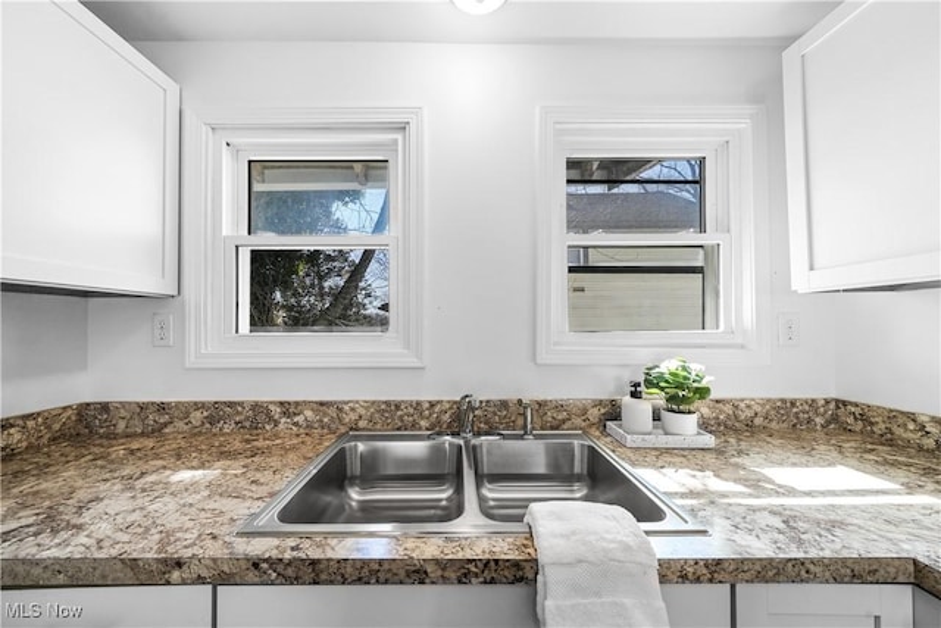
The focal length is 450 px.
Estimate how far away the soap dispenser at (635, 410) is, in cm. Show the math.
Opposite edges: (636, 380), (636, 434)
Real span ~ 16.7 cm
Span in the image = 434 - 380 = 54 px
Depth = focal length * real span / span in the image = 450 * 16.7 / 54 = 139.2 cm
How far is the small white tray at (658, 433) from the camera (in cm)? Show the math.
Opposite edges: (607, 433), (714, 436)
Real span ~ 32.3 cm
Span in the image = sqrt((714 - 607)**2 + (436 - 433)**2) = 107 px
Depth = focal length * real span / span in the image = 450 * 32.3 / 107 = 135.8 cm
